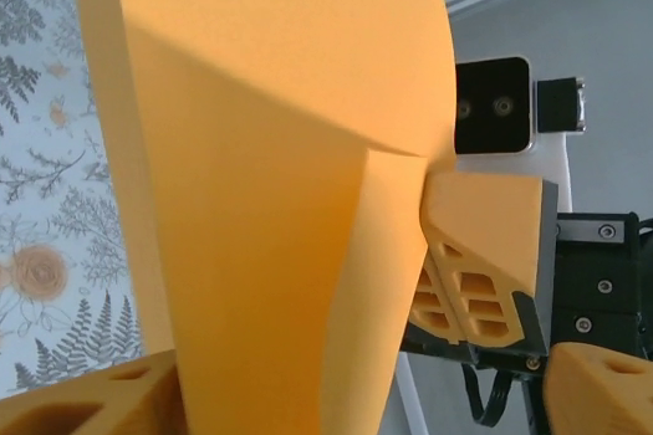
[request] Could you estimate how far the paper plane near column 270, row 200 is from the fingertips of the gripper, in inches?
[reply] Approx. 1.6 in
